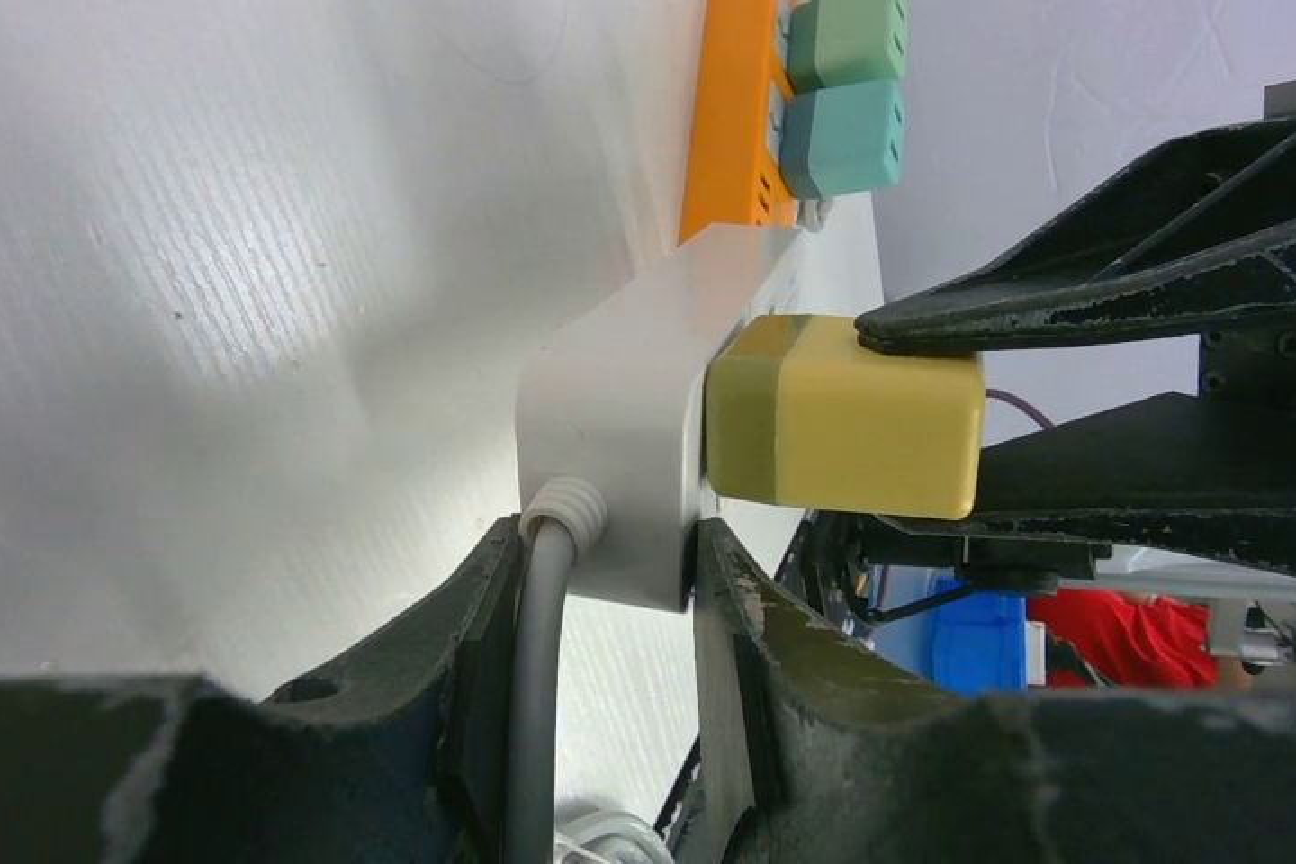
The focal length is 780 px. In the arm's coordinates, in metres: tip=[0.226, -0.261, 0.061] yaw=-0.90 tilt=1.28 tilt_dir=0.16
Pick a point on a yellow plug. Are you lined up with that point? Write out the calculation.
Yellow plug: at (841, 423)
Where the gripper would land, going straight down: (398, 531)
Offset right in the image ~ -0.002 m
Offset up in the image ~ 0.018 m
Image right, in the arm's axes = (cos(yaw), sin(yaw)) = (cos(-0.90), sin(-0.90)) = (0.622, -0.783)
Image up, in the arm's axes = (-sin(yaw), cos(yaw)) = (0.783, 0.622)
Move = offset right * image right + offset up * image up = -0.002 * (0.622, -0.783) + 0.018 * (0.783, 0.622) = (0.013, 0.013) m
Goal = tip + move = (0.226, -0.261) + (0.013, 0.013) = (0.239, -0.248) m
Length of the move = sqrt(0.013**2 + 0.013**2) = 0.018 m
Lined up (within 0.02 m)? 0.018 < 0.02, so yes
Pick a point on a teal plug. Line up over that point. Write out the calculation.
Teal plug: at (841, 139)
Where the gripper would land, going straight down: (398, 531)
Offset right in the image ~ 0.177 m
Offset up in the image ~ 0.157 m
Image right, in the arm's axes = (cos(yaw), sin(yaw)) = (cos(-0.90), sin(-0.90)) = (0.622, -0.783)
Image up, in the arm's axes = (-sin(yaw), cos(yaw)) = (0.783, 0.622)
Move = offset right * image right + offset up * image up = 0.177 * (0.622, -0.783) + 0.157 * (0.783, 0.622) = (0.233, -0.041) m
Goal = tip + move = (0.226, -0.261) + (0.233, -0.041) = (0.459, -0.302) m
Length of the move = sqrt(0.233**2 + (-0.041)**2) = 0.237 m
Lined up before the move (within 0.02 m)? 0.237 >= 0.02, so no
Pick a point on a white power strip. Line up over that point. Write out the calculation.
White power strip: at (612, 382)
Where the gripper would land, going straight down: (398, 531)
Offset right in the image ~ -0.019 m, ignoring height (the point only appears right of the landing spot because of the viewpoint)
Offset up in the image ~ 0.026 m
Image right, in the arm's axes = (cos(yaw), sin(yaw)) = (cos(-0.90), sin(-0.90)) = (0.622, -0.783)
Image up, in the arm's axes = (-sin(yaw), cos(yaw)) = (0.783, 0.622)
Move = offset right * image right + offset up * image up = -0.019 * (0.622, -0.783) + 0.026 * (0.783, 0.622) = (0.009, 0.031) m
Goal = tip + move = (0.226, -0.261) + (0.009, 0.031) = (0.235, -0.230) m
Length of the move = sqrt(0.009**2 + 0.031**2) = 0.032 m
Lined up before the move (within 0.02 m)? 0.032 >= 0.02, so no
